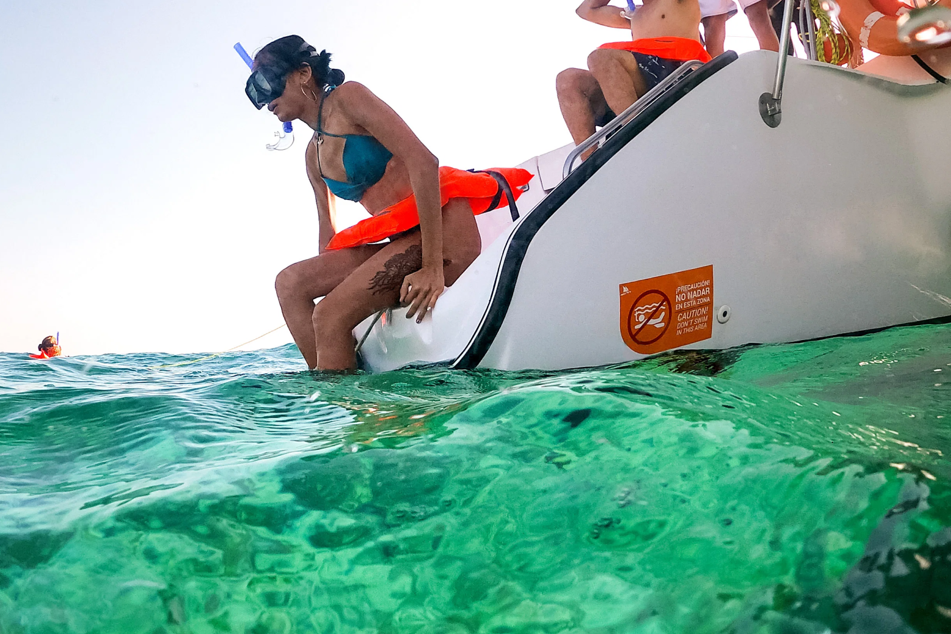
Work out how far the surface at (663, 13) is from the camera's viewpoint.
~3.85 meters.
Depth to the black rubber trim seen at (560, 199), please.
~2.64 meters.
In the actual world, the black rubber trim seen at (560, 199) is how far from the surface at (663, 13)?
~1.66 meters.
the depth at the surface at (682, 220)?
~2.71 meters.
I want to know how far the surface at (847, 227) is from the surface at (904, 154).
~0.40 meters.
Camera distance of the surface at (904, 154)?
~3.03 meters.
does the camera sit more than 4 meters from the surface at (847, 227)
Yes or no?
No.
